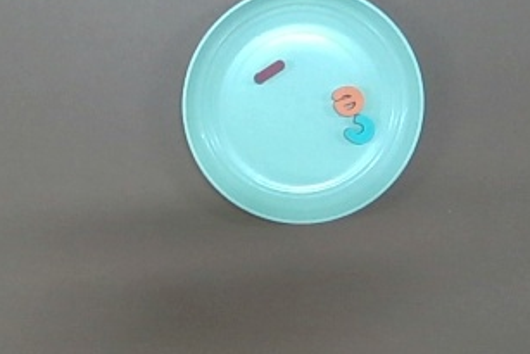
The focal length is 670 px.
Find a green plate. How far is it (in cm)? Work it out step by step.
Pixel: (265, 161)
Edges: (182, 104), (425, 104)
Apparent size = 425 - 182 = 243 px
True size ≈ 19.9 cm
Distance = focal length · true size / apparent size = 670 · 19.9 / 243 = 54.9 cm
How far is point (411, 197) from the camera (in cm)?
58.2
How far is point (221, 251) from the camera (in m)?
0.595
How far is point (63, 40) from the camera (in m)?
0.572
